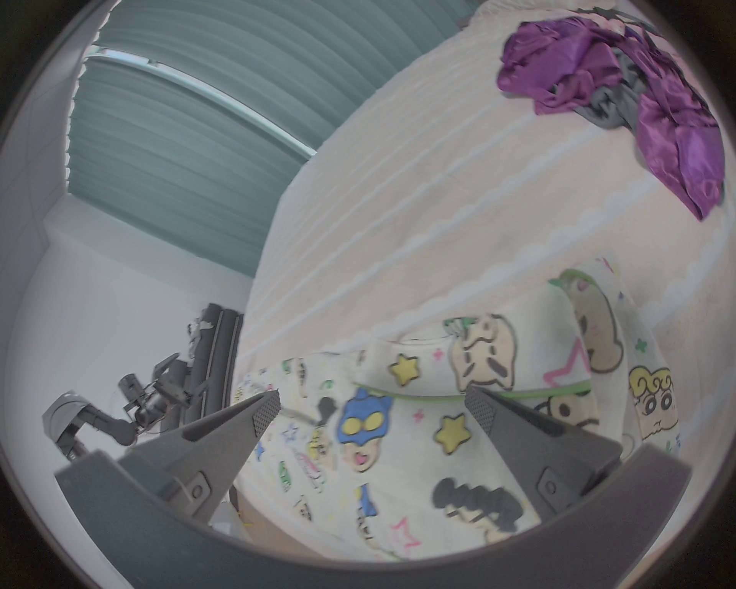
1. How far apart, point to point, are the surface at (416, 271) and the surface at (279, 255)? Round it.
54cm
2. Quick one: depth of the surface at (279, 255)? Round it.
59cm
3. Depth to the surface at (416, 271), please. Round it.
19cm
